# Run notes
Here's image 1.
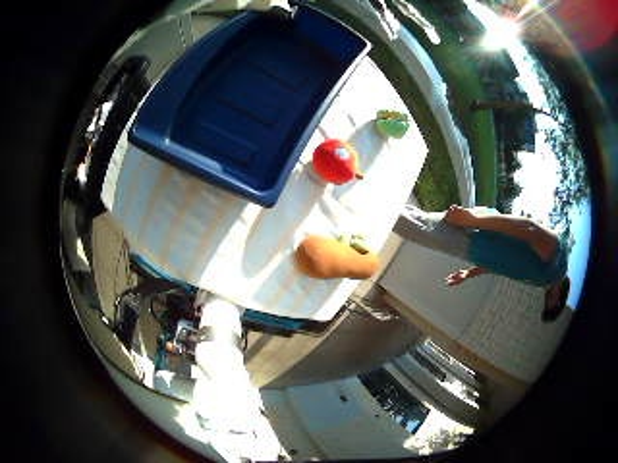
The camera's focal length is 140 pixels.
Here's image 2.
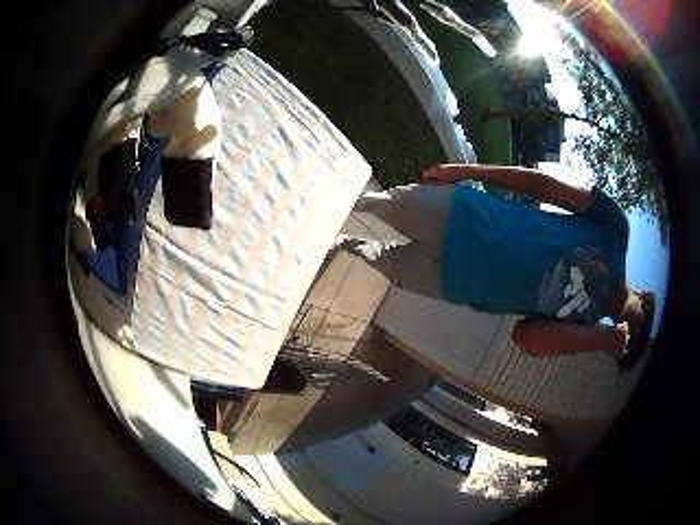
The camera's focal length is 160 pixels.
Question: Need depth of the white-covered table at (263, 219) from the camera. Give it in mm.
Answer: 295 mm

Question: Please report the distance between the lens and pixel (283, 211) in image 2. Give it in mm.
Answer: 319 mm

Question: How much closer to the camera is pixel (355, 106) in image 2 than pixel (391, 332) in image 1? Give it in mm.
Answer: 1143 mm

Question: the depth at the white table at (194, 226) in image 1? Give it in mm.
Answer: 201 mm

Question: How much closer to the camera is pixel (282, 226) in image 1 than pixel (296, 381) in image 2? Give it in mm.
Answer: 408 mm

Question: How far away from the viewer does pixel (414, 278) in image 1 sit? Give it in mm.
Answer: 1387 mm

